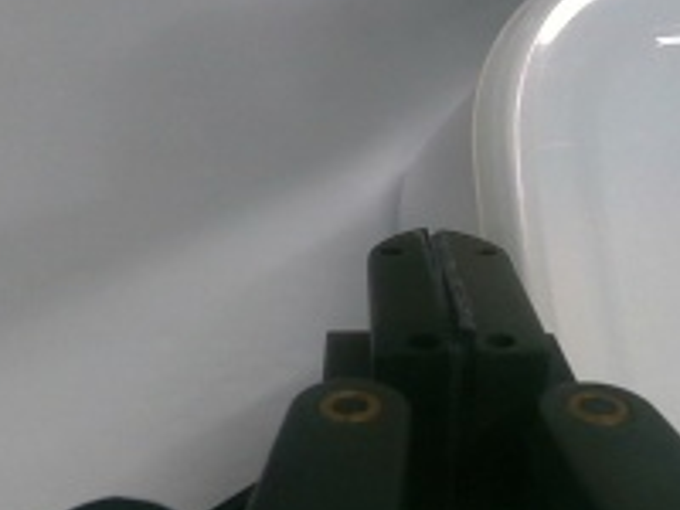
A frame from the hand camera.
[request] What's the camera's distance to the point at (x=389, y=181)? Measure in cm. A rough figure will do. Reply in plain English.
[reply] The point at (x=389, y=181) sits about 16 centimetres away.
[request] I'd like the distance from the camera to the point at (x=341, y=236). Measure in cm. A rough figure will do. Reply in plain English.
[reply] Roughly 15 centimetres.
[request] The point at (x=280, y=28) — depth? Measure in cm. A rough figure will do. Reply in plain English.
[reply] It's about 16 centimetres away.
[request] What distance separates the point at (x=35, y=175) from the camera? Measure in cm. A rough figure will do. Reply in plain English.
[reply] Close to 14 centimetres.
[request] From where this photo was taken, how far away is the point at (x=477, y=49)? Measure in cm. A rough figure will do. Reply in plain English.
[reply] Close to 17 centimetres.
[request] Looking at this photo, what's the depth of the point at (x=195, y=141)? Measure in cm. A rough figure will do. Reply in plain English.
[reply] The depth is 15 centimetres.
